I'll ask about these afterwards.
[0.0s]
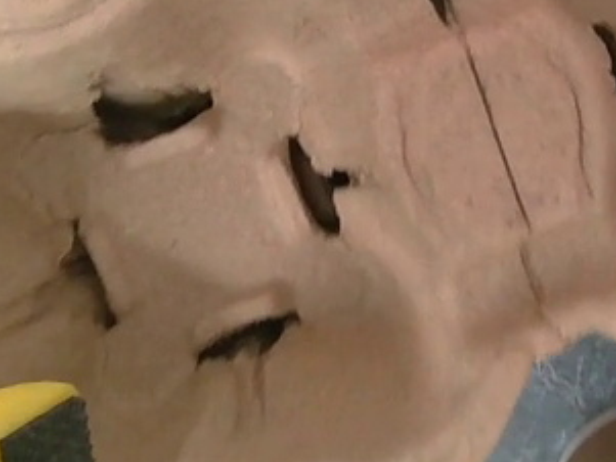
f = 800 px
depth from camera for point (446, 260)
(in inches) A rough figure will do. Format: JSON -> {"value_in": 5}
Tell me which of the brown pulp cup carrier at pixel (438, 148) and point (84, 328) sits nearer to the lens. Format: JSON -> {"value": "brown pulp cup carrier at pixel (438, 148)"}
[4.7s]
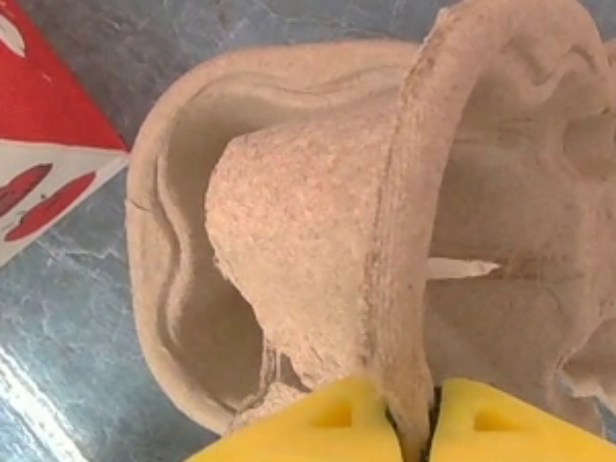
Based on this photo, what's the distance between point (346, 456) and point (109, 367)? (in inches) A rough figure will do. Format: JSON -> {"value_in": 11}
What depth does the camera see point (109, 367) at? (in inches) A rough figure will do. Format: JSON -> {"value_in": 13}
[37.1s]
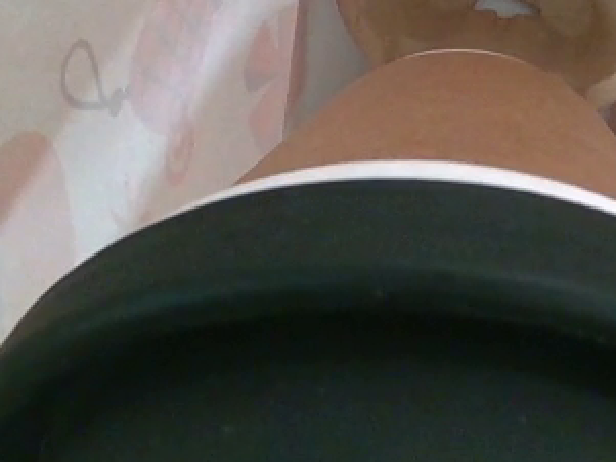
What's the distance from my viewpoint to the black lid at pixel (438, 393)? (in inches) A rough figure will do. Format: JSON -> {"value_in": 2}
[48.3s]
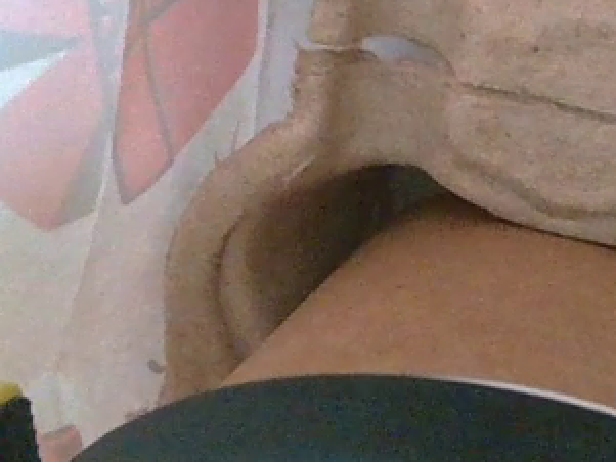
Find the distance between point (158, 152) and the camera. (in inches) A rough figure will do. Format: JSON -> {"value_in": 7}
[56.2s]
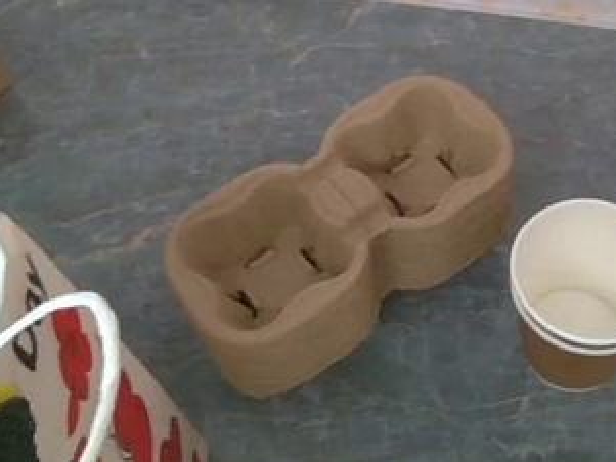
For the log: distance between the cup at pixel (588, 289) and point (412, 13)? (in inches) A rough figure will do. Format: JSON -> {"value_in": 12}
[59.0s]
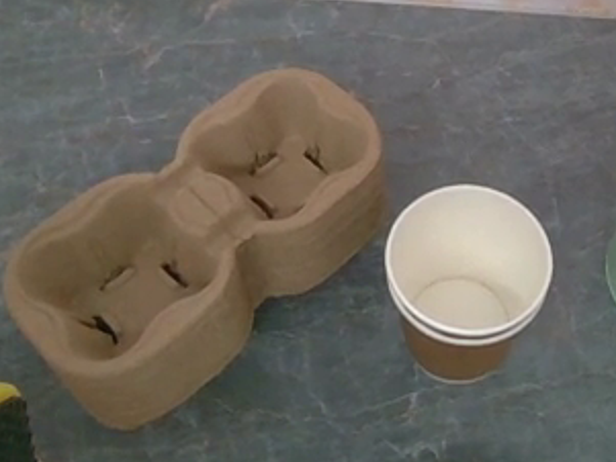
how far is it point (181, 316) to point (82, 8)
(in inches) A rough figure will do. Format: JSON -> {"value_in": 15}
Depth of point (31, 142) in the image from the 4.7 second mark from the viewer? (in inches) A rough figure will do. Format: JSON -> {"value_in": 10}
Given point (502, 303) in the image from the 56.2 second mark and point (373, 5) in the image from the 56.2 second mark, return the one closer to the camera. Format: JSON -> {"value": "point (502, 303) in the image from the 56.2 second mark"}
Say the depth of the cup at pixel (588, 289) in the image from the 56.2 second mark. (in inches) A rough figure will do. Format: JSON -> {"value_in": 20}
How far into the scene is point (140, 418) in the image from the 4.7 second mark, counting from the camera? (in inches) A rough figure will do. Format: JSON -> {"value_in": 13}
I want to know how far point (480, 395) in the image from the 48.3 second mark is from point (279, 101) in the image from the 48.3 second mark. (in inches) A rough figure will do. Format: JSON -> {"value_in": 4}
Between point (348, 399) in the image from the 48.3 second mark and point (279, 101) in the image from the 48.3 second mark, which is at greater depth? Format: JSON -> {"value": "point (279, 101) in the image from the 48.3 second mark"}
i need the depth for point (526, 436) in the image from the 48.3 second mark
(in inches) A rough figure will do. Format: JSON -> {"value_in": 2}
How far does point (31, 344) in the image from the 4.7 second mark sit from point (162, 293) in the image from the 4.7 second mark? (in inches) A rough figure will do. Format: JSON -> {"value_in": 6}
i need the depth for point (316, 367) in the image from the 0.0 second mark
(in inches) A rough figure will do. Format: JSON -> {"value_in": 6}
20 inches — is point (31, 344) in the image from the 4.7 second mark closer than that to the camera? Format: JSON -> {"value": true}
